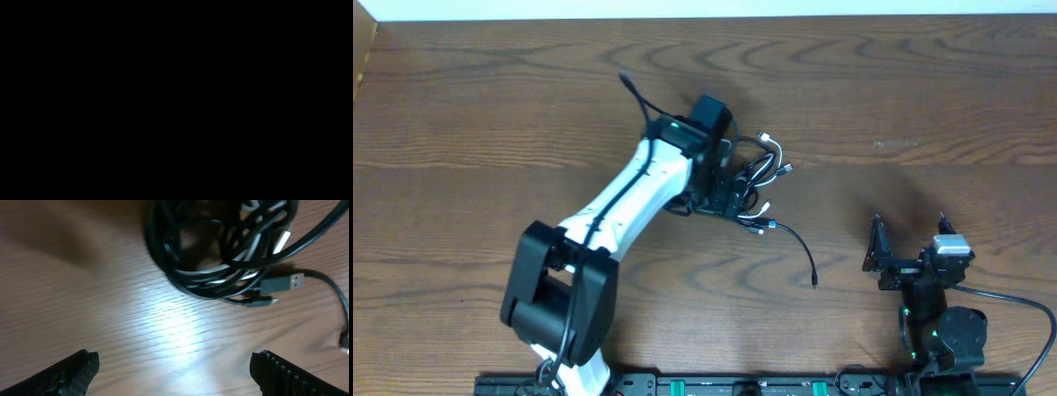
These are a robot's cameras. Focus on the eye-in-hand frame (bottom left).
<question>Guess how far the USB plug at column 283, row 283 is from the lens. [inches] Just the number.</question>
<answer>5.9</answer>
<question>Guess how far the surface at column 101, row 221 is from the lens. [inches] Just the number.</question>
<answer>4.8</answer>
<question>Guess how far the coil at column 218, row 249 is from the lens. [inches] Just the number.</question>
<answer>5.6</answer>
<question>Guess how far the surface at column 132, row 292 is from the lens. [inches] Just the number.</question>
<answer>5.8</answer>
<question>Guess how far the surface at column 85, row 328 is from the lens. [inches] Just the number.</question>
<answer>6.1</answer>
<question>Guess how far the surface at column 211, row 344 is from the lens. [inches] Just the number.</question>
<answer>7.2</answer>
